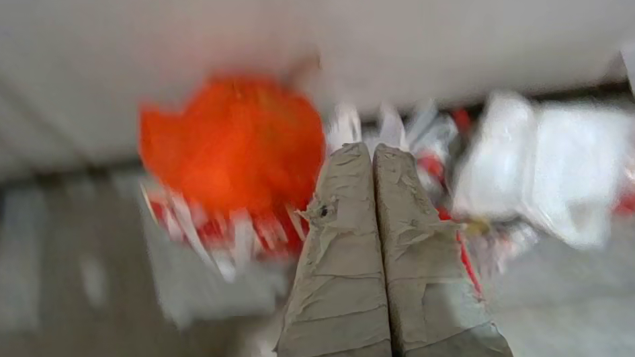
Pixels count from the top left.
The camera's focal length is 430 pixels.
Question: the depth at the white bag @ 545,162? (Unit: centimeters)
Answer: about 63.9 cm

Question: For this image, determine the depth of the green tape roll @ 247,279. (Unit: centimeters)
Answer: This image doesn't seem to have a green tape roll in it.

